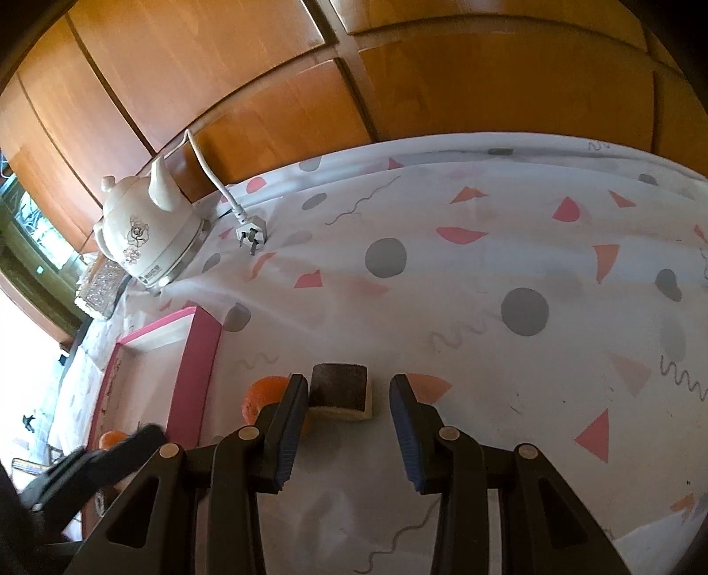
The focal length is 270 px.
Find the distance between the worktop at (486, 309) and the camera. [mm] 146 mm
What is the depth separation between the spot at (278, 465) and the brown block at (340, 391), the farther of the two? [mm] 53 mm
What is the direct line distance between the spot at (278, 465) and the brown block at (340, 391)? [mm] 56 mm
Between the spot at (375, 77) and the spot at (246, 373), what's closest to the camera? the spot at (246, 373)
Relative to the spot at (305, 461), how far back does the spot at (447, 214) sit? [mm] 66 mm
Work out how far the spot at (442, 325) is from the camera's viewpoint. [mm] 152 mm
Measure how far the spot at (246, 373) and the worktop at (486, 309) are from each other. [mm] 162 mm
